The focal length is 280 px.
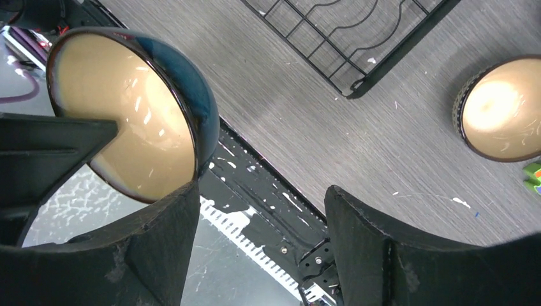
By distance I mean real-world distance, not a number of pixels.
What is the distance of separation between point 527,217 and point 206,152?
0.45 meters

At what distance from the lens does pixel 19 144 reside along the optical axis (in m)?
0.17

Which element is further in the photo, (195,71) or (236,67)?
(236,67)

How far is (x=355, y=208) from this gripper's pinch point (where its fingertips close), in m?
0.06

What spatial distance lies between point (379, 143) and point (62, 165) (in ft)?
1.14

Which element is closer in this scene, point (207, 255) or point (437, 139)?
point (437, 139)

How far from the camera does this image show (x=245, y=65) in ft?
1.20

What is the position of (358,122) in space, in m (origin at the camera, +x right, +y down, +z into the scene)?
(0.122, -0.046, 0.368)

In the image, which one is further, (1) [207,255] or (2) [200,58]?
(1) [207,255]

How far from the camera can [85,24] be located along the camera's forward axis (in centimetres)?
37.3

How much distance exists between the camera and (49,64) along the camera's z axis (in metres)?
0.17

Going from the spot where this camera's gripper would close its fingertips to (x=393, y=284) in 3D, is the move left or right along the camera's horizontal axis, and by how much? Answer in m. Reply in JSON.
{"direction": "right", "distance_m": 0.035}

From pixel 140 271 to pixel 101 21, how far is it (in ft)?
1.35

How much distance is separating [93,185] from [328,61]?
1.345 feet

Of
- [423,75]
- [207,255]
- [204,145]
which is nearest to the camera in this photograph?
[204,145]

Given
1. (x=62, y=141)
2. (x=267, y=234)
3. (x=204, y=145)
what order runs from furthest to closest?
(x=267, y=234)
(x=62, y=141)
(x=204, y=145)

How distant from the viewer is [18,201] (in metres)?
0.17

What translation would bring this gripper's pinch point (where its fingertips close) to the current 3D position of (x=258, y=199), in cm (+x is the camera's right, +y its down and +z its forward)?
(-1.0, 4.6, 26.7)

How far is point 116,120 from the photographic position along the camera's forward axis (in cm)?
22.2

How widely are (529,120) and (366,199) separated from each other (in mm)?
205

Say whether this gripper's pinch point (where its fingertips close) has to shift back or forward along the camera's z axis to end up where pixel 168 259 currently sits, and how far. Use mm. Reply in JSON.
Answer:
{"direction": "back", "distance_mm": 48}

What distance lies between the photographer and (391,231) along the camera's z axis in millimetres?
82

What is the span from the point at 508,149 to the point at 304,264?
0.997 ft

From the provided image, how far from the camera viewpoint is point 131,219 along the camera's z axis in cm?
9.3

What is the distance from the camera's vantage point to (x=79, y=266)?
0.175 feet

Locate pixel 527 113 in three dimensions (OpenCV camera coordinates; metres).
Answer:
(0.297, -0.050, 0.312)

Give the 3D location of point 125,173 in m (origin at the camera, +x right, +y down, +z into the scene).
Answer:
(-0.114, 0.013, 0.221)
